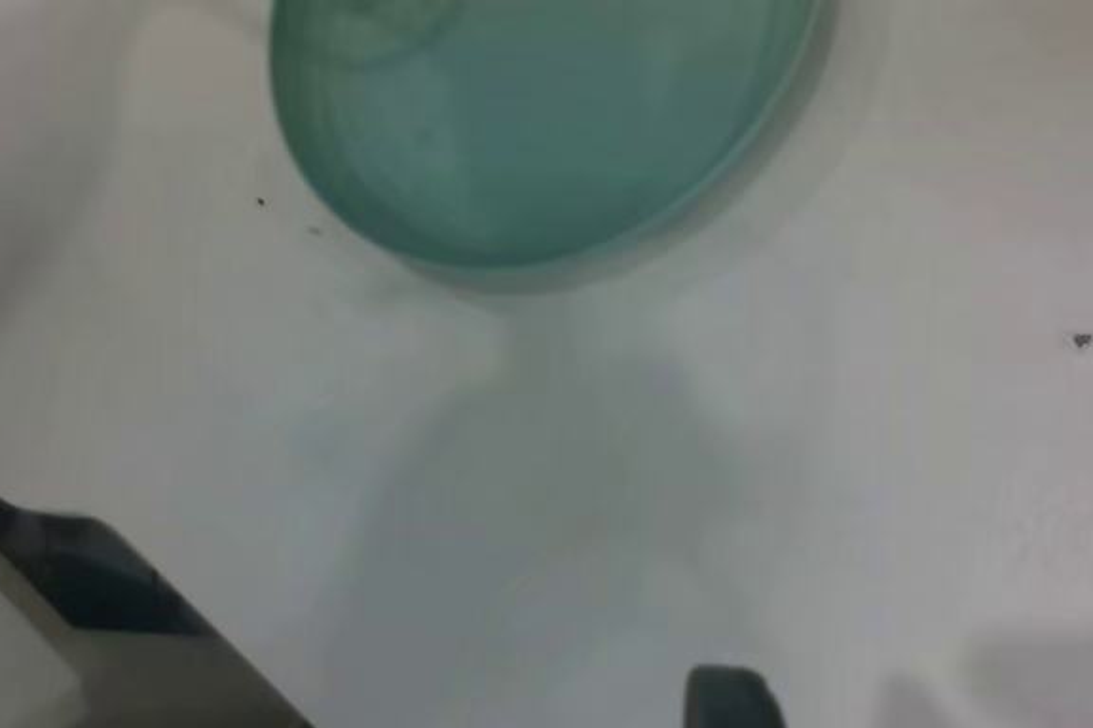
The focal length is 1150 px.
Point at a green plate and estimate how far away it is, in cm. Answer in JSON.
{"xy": [543, 114], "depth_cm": 40.4}
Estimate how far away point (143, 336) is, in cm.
45.9
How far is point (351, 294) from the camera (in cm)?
42.6
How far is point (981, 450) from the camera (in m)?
0.33
